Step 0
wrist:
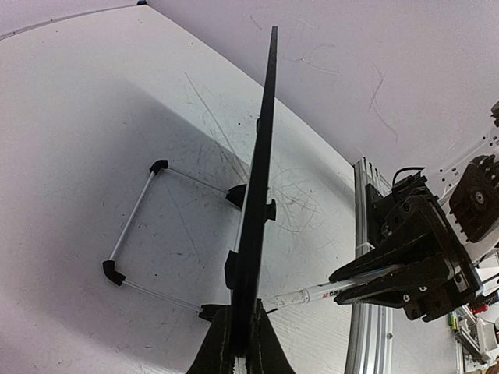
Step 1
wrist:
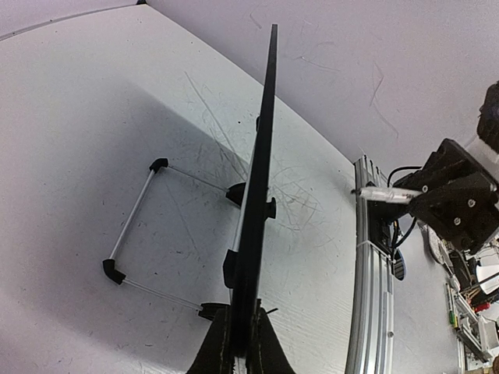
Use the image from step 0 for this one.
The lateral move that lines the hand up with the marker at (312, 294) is 41 mm to the right.
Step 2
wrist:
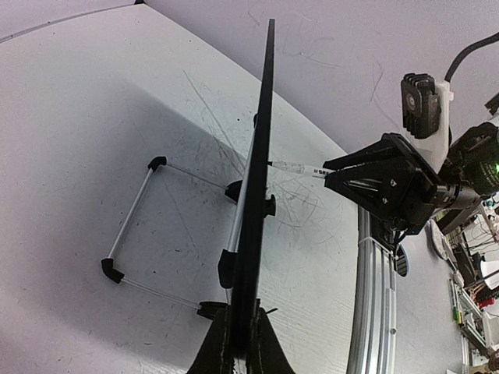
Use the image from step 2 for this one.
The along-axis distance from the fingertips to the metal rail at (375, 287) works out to 216 mm.
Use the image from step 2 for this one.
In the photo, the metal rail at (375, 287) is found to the right of the gripper.
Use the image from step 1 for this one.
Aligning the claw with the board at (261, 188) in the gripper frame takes 6 mm to the right and 49 mm up.
